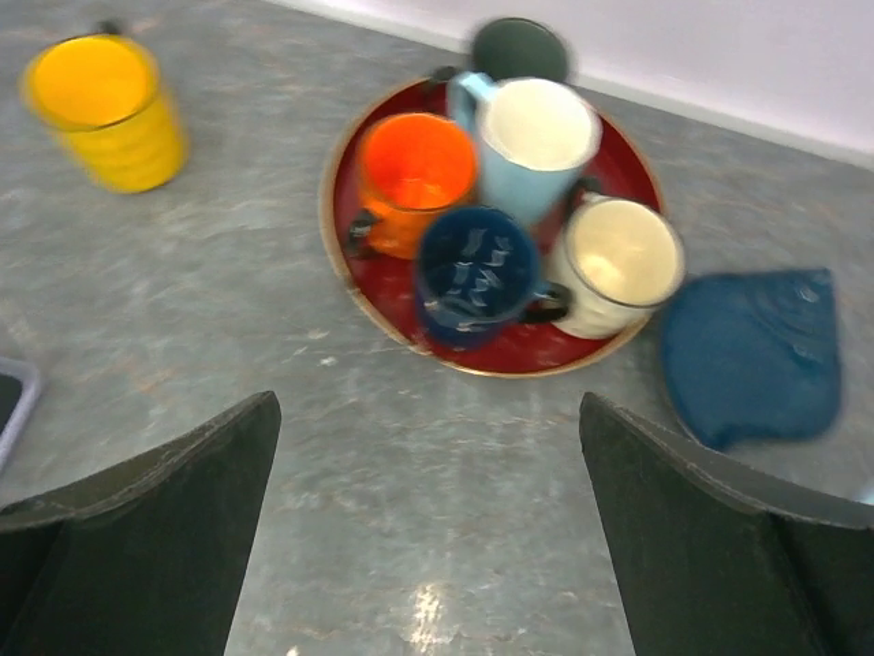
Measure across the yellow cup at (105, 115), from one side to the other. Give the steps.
Real size ~ 9.0 cm
Edges: (67, 149), (159, 70)
Size in pixels = sqrt((159 - 67)**2 + (149 - 70)**2) = 121 px
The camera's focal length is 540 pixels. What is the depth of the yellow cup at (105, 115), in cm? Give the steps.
Distance = focal length * real size / size in pixels = 540 * 9.0 / 121 = 40.2 cm
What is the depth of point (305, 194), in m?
0.470
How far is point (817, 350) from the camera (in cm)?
44.9
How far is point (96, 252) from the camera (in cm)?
43.0
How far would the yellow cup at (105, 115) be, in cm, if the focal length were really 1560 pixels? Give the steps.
Distance = focal length * real size / size in pixels = 1560 * 9.0 / 121 = 116.0 cm
